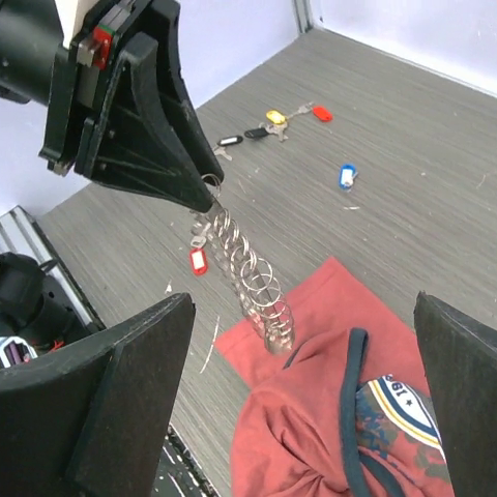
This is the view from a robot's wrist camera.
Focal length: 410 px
If the hand keeps moving straight where it points, how far until the fingertips are level with the bag at [314, 425], in inches?

about 1.5 inches

